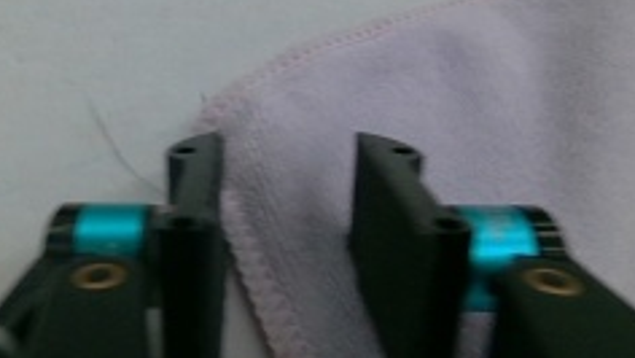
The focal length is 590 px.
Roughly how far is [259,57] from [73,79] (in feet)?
0.138

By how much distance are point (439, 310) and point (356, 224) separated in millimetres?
23

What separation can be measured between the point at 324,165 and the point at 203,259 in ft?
0.123

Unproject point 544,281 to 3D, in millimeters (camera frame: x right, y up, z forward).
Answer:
(27, -12, 76)

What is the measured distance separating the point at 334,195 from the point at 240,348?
3.0 centimetres

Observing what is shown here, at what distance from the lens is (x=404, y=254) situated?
0.078 metres

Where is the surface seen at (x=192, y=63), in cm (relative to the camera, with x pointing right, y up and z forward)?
(-2.9, 2.6, 13.0)

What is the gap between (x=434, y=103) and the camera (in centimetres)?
12.1

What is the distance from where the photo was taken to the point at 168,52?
5.11 inches

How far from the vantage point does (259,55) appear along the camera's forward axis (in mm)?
134

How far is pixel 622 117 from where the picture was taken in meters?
0.127

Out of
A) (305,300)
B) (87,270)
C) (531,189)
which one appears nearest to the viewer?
(87,270)

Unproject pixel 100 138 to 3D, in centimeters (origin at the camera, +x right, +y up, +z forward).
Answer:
(-4.5, 0.8, 11.6)

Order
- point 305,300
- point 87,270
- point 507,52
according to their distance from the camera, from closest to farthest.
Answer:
1. point 87,270
2. point 305,300
3. point 507,52

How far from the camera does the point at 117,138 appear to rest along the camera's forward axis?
11.6 cm

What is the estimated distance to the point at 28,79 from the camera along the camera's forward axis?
0.392ft

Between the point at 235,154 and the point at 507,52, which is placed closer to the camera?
the point at 235,154

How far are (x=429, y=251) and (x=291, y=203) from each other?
3.1 centimetres

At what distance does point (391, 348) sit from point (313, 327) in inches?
0.51

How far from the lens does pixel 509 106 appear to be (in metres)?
0.124

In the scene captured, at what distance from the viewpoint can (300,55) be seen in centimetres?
12.5

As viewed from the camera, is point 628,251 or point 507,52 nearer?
point 628,251

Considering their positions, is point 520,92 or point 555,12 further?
point 555,12
